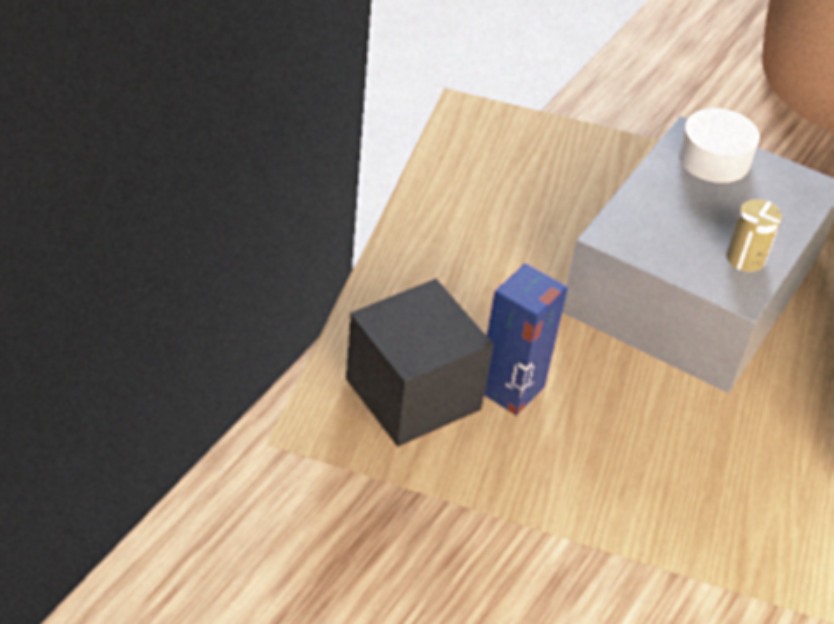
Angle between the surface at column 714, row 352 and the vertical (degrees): 0
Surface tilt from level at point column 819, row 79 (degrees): 84
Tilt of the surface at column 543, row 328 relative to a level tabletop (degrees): 89
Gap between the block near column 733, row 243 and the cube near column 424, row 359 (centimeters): 8.1
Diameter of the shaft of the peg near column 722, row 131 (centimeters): 4.1
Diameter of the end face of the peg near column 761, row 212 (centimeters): 2.1
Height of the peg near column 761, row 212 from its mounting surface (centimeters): 3.3
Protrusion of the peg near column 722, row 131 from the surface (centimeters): 2.1
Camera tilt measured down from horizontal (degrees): 47
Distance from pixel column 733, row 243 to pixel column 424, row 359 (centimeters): 18.3
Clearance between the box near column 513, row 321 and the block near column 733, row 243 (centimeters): 5.4
